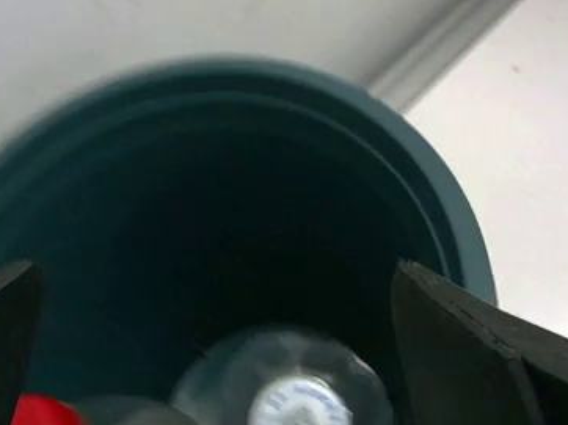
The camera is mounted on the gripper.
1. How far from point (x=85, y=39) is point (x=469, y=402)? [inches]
13.0 inches
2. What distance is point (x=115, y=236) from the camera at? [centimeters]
32.2 centimeters
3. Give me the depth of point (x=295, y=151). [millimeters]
287 millimeters
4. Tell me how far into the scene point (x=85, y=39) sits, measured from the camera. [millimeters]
364 millimeters
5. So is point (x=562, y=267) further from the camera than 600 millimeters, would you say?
no
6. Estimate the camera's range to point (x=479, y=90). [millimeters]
550 millimeters
